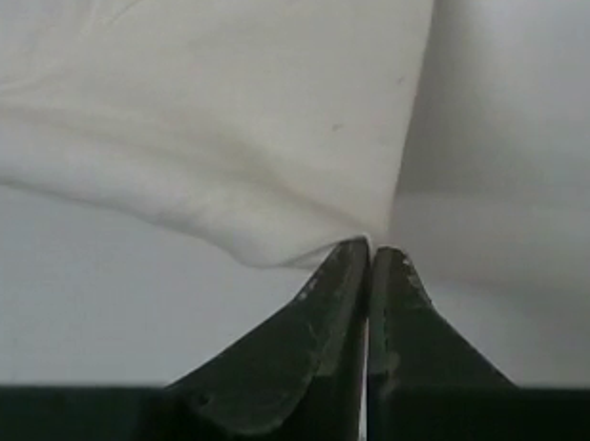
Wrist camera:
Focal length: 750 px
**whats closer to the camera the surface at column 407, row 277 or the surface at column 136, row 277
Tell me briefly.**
The surface at column 407, row 277 is closer to the camera.

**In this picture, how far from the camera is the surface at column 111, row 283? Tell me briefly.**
The surface at column 111, row 283 sits about 34.6 cm away.

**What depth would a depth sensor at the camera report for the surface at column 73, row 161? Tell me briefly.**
That's 31.4 cm.

